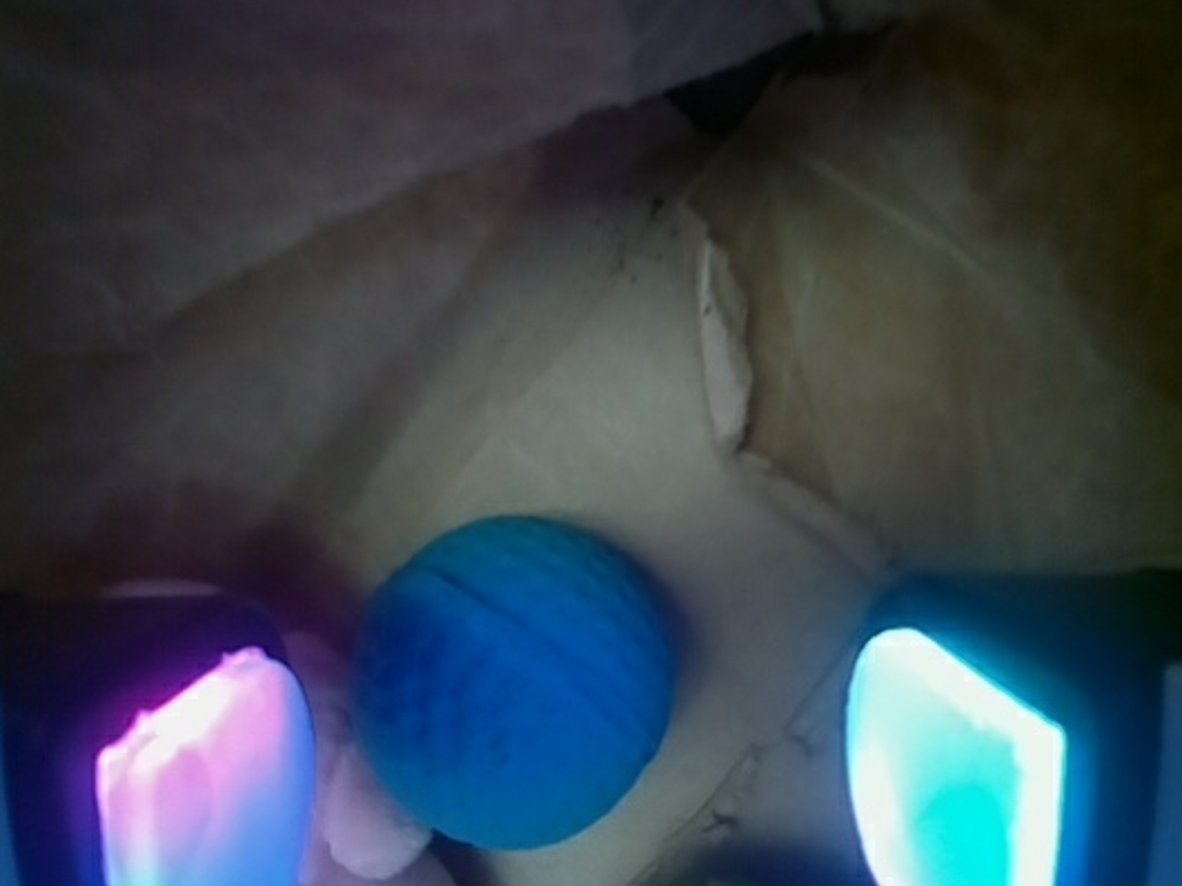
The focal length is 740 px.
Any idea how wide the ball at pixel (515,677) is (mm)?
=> 40
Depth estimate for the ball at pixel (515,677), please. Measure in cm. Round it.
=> 8
